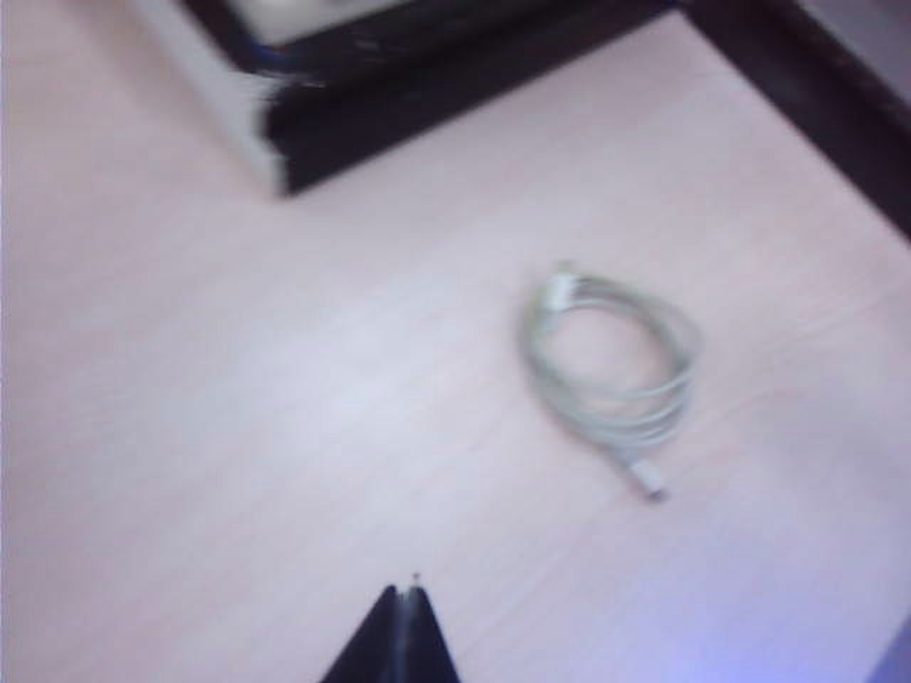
Distance from the fingertips to the coil @ <615, 367>: 22.3 centimetres.
